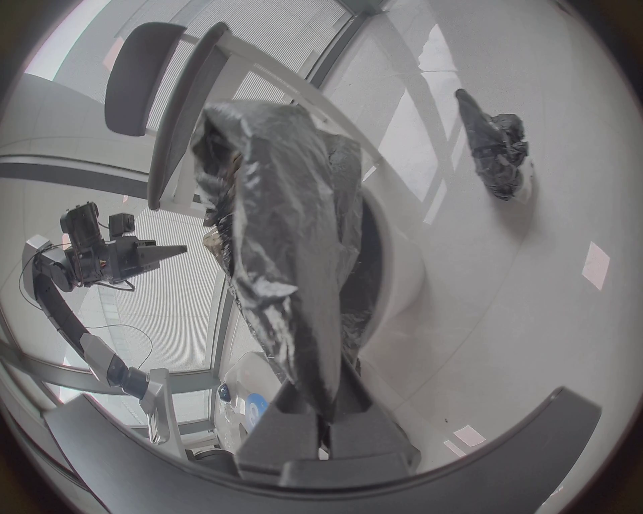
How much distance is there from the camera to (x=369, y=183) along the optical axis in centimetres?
41.7

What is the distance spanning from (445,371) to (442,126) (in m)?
0.51

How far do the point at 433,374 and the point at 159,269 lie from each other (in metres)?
1.15

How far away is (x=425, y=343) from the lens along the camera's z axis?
28.3 centimetres

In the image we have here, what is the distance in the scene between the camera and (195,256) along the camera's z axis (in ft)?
2.62

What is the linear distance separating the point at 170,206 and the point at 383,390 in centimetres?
62.3

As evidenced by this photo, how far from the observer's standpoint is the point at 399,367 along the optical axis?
31.1 centimetres

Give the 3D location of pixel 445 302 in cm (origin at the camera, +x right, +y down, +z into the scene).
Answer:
(23.0, 8.2, 27.0)

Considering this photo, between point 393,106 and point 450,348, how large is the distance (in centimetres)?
61.1

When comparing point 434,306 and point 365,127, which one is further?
point 365,127

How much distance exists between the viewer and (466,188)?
25.3 cm

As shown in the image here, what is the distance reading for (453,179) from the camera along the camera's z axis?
0.888 ft

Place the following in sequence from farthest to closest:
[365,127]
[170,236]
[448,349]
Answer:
[170,236] → [365,127] → [448,349]

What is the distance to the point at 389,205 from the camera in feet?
1.22

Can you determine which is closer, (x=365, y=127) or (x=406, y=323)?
(x=406, y=323)

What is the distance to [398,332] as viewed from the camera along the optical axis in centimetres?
32.7

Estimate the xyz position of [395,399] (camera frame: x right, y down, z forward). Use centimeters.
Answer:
(16.6, 31.4, 30.0)

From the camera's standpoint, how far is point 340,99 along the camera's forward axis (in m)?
0.54

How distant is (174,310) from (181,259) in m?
0.36

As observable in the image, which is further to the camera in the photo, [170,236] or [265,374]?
[170,236]

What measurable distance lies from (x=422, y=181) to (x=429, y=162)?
0.05 metres

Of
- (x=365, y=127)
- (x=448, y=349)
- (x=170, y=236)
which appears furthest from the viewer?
(x=170, y=236)

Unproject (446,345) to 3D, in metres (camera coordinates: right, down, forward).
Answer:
(0.233, 0.162, 0.255)
